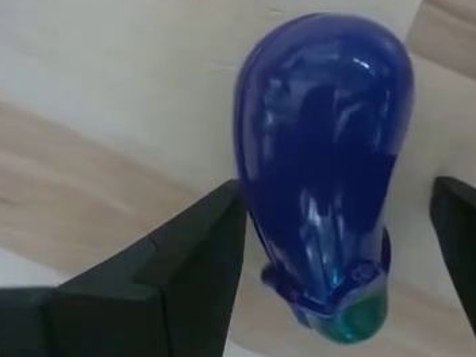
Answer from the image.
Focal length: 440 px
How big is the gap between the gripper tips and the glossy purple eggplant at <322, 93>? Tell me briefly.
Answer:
The distance from the fingertips to the glossy purple eggplant at <322, 93> is 32 mm.
